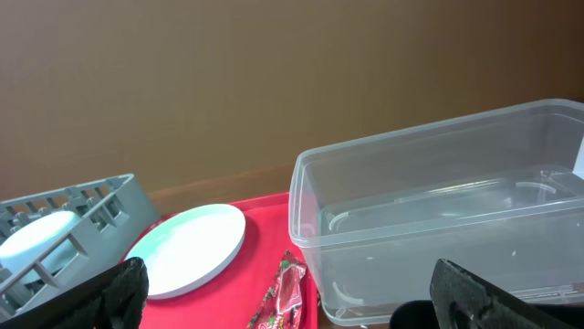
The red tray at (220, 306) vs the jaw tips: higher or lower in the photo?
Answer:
lower
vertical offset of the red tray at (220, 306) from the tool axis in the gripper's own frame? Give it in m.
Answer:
0.21 down
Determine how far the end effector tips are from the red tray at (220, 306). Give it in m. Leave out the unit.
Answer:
0.28
